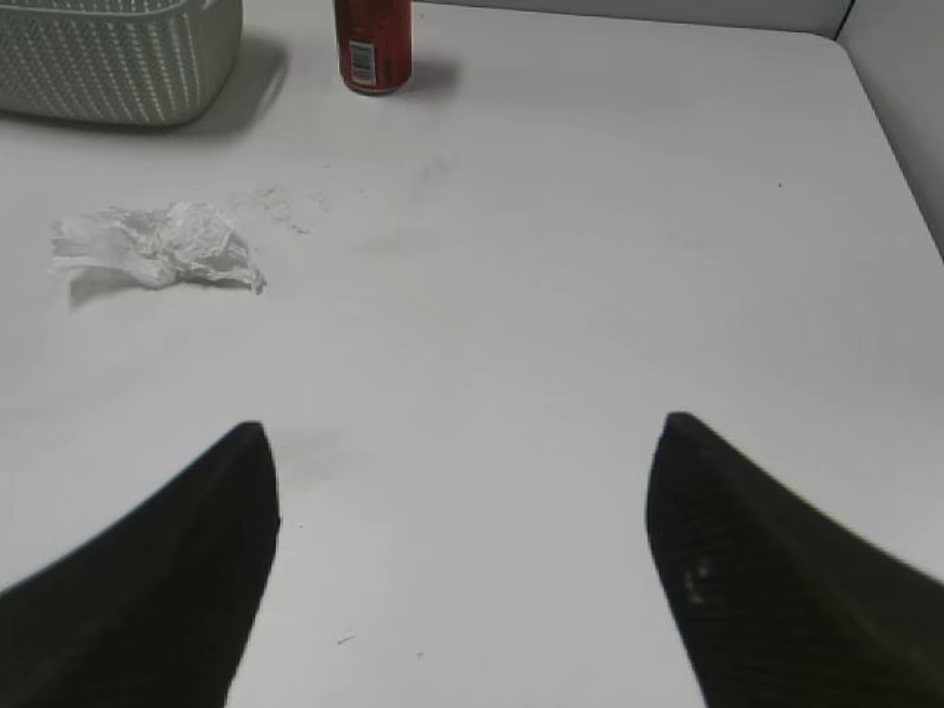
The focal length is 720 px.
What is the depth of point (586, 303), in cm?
41.4
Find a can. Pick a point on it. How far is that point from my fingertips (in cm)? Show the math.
Where the fingertips would meet: at (468, 479), depth ≈ 12.1 cm
Can: at (375, 28), depth ≈ 49.7 cm
Ahead = object depth − fingertip depth = 49.7 − 12.1 = 37.6 cm
Right of the fingertips ≈ -6.7 cm
Down from the fingertips ≈ -22.9 cm
Total distance = √(ahead² + right² + down²) = √(37.6² + (-6.7)² + (-22.9)²) = 44.5 cm
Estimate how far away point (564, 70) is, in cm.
57.0
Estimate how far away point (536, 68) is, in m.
0.570
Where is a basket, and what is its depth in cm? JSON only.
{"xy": [123, 62], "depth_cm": 45.1}
